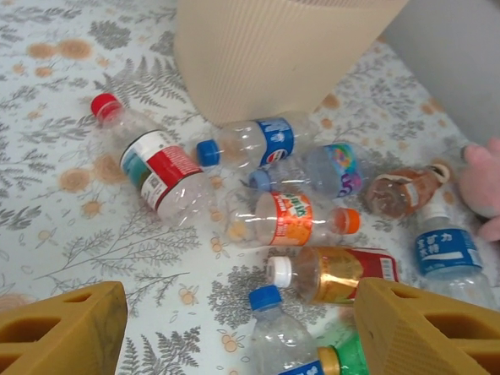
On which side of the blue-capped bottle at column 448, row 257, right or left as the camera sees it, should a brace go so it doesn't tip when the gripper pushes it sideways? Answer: Right.
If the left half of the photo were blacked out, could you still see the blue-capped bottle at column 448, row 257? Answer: Yes.
